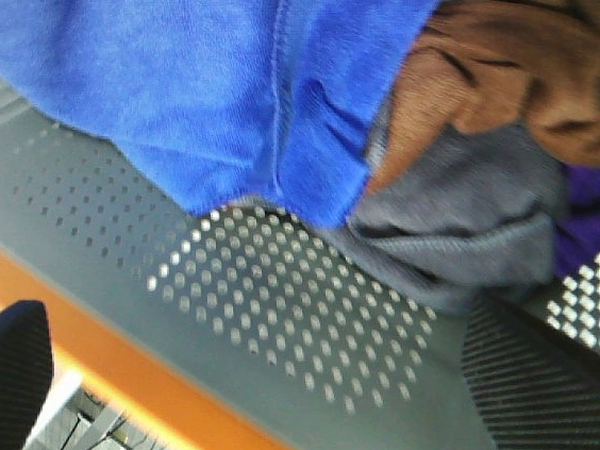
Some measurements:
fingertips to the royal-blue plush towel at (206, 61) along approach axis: 170 mm
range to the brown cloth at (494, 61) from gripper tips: 173 mm
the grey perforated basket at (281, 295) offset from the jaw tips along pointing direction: 145 mm
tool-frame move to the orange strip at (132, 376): 55 mm to the left, 87 mm down, 93 mm forward
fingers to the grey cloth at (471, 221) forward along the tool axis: 118 mm
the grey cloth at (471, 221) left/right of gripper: right
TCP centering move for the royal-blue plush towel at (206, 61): 23 mm to the left, 43 mm up
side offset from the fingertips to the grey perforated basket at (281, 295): 15 mm to the right
